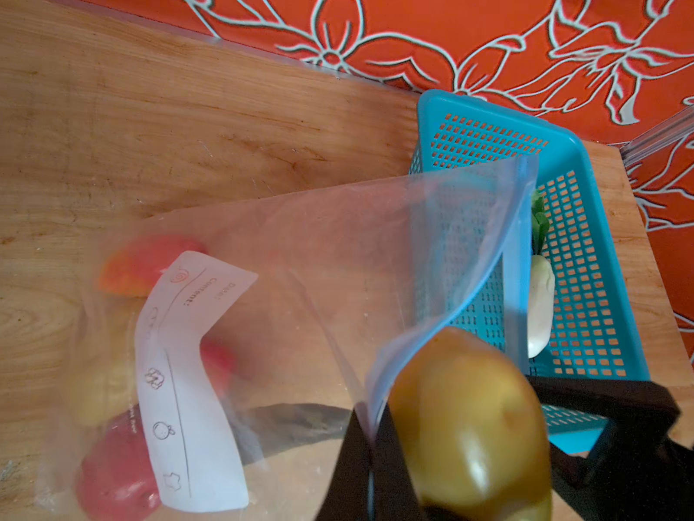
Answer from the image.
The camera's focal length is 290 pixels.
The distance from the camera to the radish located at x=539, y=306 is 35.5 centimeters.
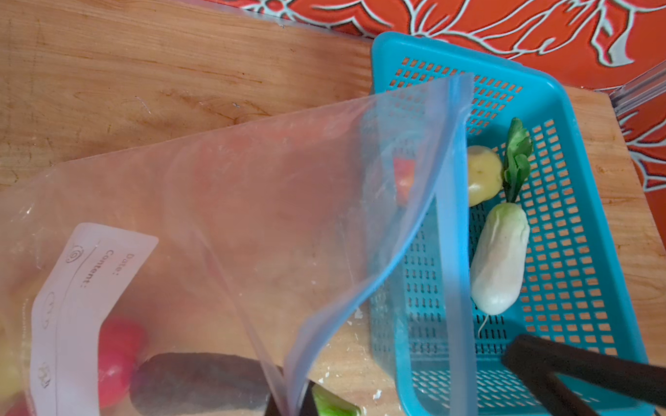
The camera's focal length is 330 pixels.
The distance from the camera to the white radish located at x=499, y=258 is 40.5 centimeters.
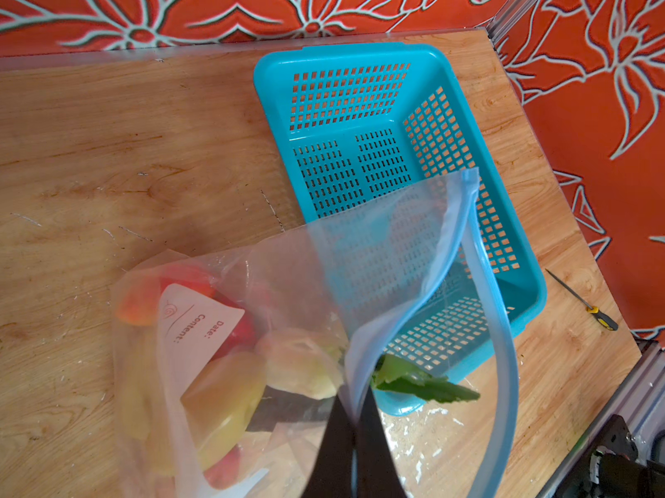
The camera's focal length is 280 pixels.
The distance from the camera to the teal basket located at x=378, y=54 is 32.5 centimeters.
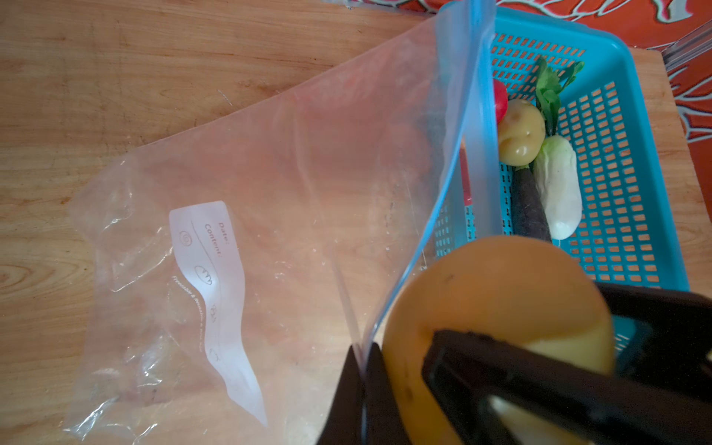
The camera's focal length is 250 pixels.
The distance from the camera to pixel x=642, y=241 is 28.4 centimeters.
